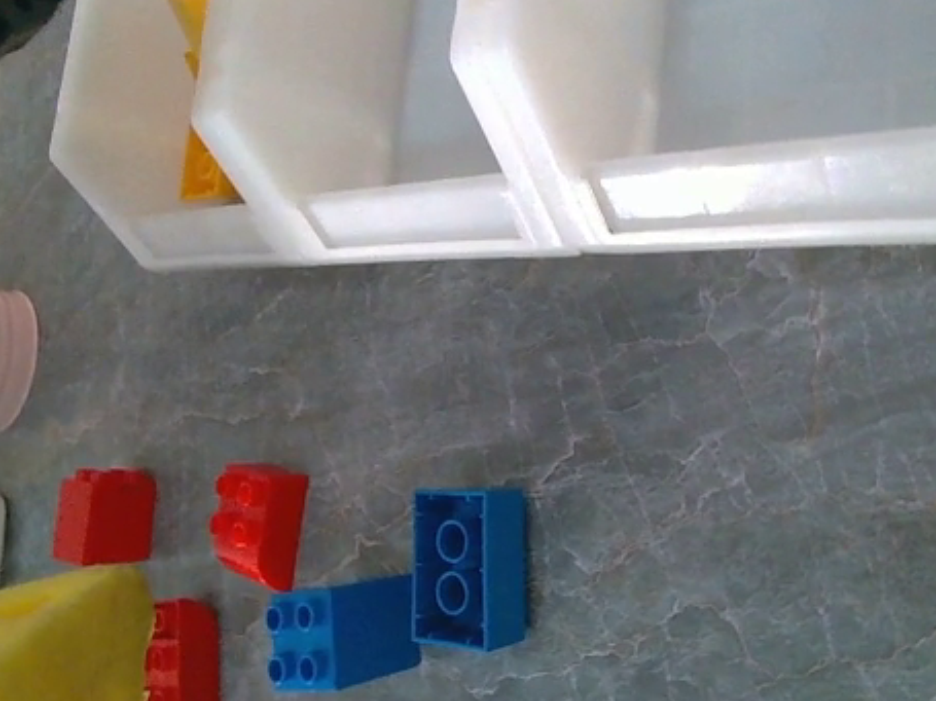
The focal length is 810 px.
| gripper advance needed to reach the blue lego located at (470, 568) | 125 mm |
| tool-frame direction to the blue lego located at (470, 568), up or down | down |
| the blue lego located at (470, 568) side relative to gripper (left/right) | left |
